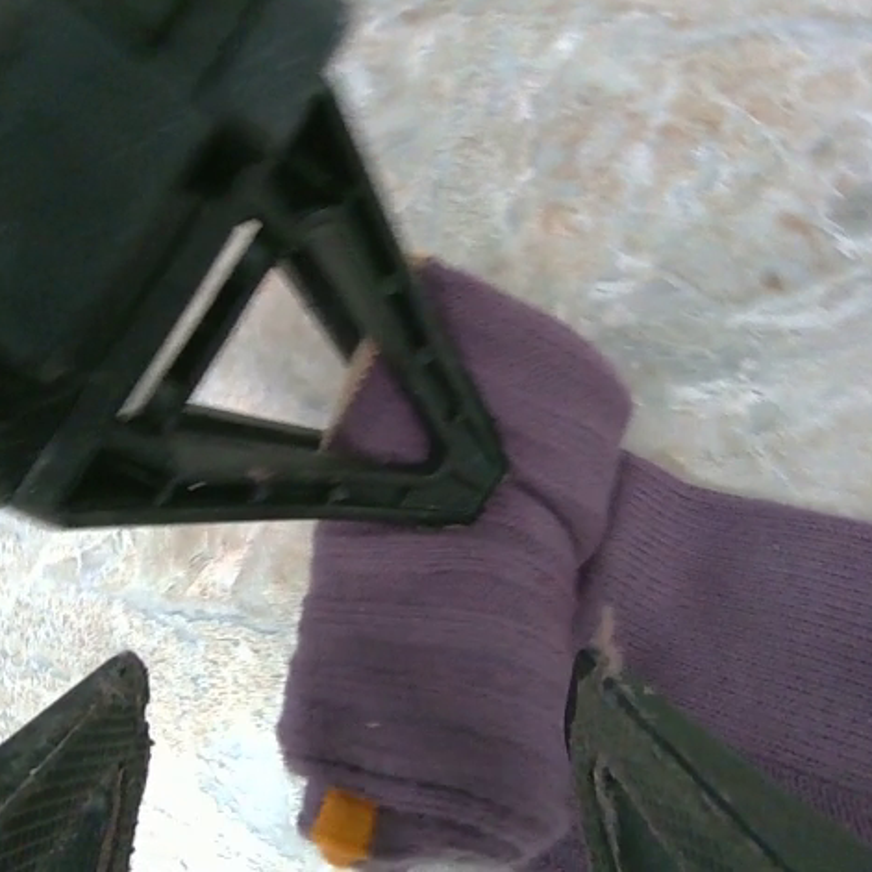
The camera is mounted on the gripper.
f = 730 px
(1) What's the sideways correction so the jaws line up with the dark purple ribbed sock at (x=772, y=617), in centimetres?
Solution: 8.0 centimetres right
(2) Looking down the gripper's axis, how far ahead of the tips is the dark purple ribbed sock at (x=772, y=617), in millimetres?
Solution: roughly 39 millimetres
